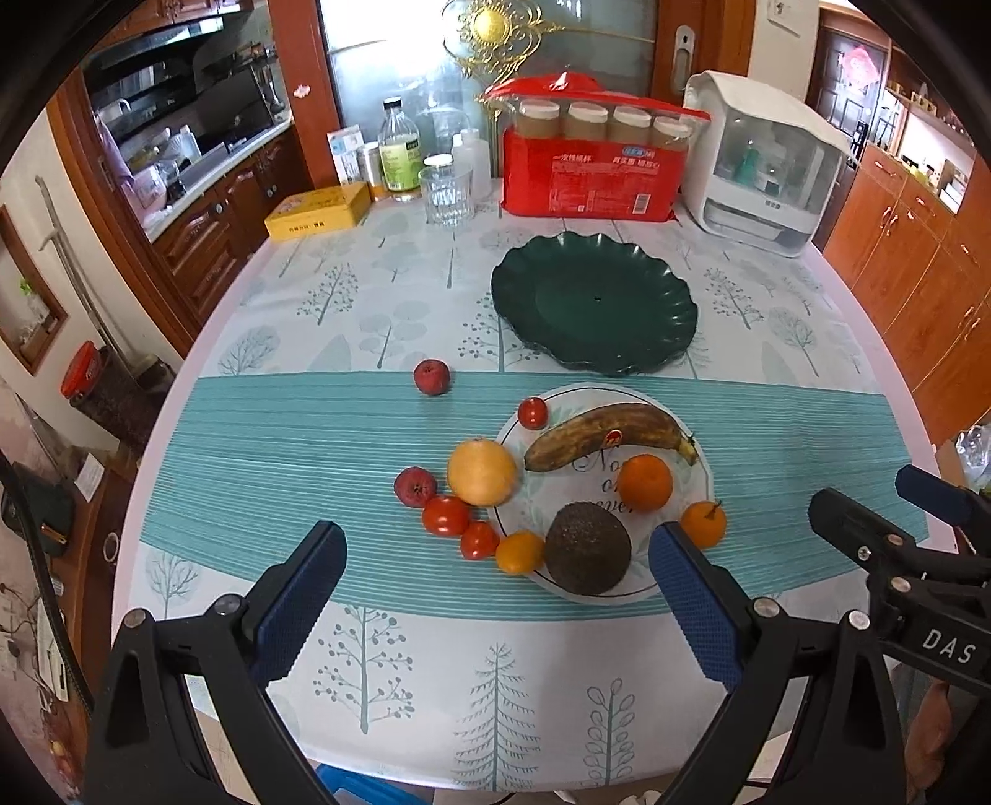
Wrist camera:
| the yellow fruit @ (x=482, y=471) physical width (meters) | 0.05 |
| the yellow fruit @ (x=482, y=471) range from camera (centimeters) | 27 |
